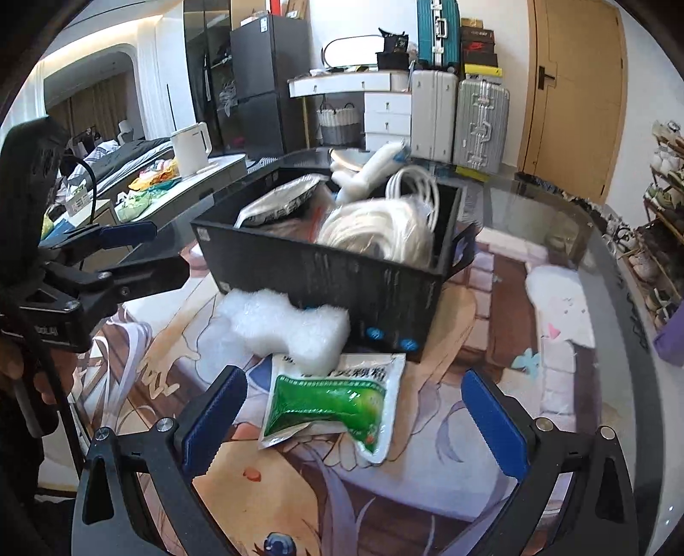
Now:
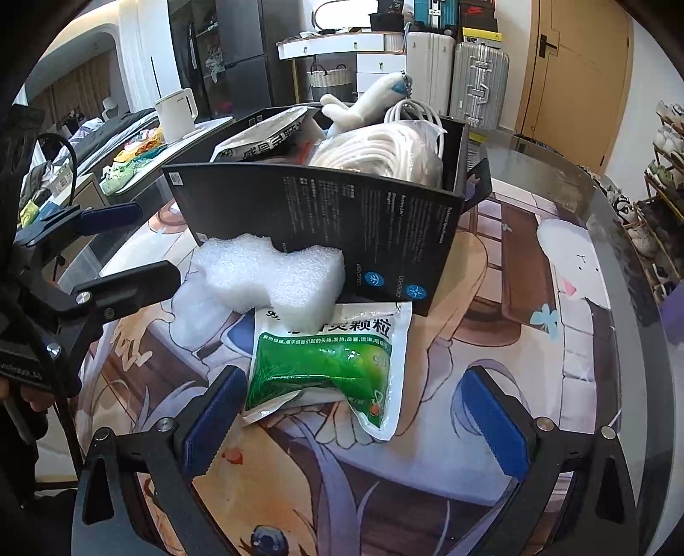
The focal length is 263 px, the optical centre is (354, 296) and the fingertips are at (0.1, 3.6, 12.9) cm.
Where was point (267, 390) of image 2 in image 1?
[283, 421]
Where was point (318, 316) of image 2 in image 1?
[327, 364]
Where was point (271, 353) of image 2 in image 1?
[286, 391]
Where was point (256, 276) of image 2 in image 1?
[275, 328]
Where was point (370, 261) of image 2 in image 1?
[372, 319]
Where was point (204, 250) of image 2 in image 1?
[228, 300]
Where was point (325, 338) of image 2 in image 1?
[332, 382]
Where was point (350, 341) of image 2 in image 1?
[352, 385]
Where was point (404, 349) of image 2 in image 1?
[397, 391]
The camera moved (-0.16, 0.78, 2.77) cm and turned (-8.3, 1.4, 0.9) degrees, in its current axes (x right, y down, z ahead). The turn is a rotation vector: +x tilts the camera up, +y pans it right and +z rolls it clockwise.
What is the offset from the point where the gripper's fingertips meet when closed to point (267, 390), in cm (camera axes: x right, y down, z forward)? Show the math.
In image 1: (283, 421)
Lens distortion: too large to triangulate
Estimated depth ≈ 10.3 cm
Right of the camera ≈ -3.7 cm
Down from the camera ≈ 4.0 cm
Offset = (right, down, depth) - fingertips = (-3.7, 4.0, 10.3) - (0.1, 3.6, 12.9) = (-3.8, 0.4, -2.6) cm
If I closed now, would that point be between the fingertips? maybe
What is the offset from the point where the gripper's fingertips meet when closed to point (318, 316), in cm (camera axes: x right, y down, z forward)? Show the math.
In image 1: (327, 364)
Lens distortion: small
Without the rotation = (327, 364) rotated by (8.3, -1.4, -0.9) degrees = (322, 325)
Disparity in y = 325 - 316 = 9 px, too small to triangulate
Estimated depth ≈ 11.5 cm
Right of the camera = (x - centre x) · depth / focal length = (318 - 354) · 11.5 / 263 = -1.6 cm
Down from the camera = (y - centre y) · depth / focal length = (316 - 296) · 11.5 / 263 = 0.9 cm
Offset = (right, down, depth) - fingertips = (-1.6, 0.9, 11.5) - (0.1, 3.6, 12.9) = (-1.7, -2.7, -1.4) cm
If I closed now, would that point be between the fingertips? no
